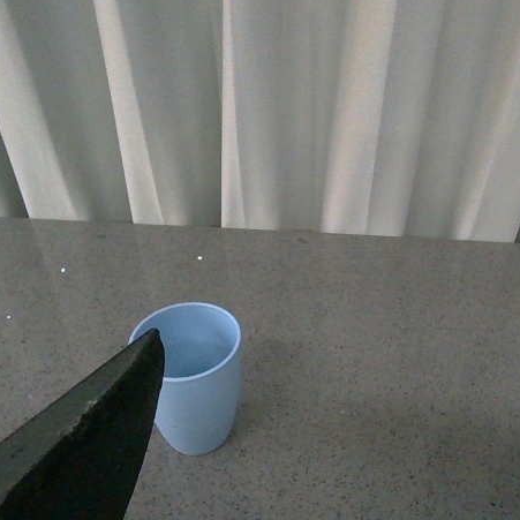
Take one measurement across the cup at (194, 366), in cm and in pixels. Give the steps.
Real span ≈ 11.7 cm
Edges: (175, 305), (219, 445)
Apparent span = √((219 - 175)² + (445 - 305)²) = 147 px
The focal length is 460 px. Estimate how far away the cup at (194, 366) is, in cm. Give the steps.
Distance from the camera = focal length · real span / apparent span = 460 · 11.7 / 147 = 36.6 cm
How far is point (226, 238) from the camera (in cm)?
66.1
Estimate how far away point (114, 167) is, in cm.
66.4
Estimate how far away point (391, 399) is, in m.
0.421
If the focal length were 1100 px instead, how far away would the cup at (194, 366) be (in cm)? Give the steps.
Distance from the camera = focal length · real span / apparent span = 1100 · 11.7 / 147 = 87.6 cm
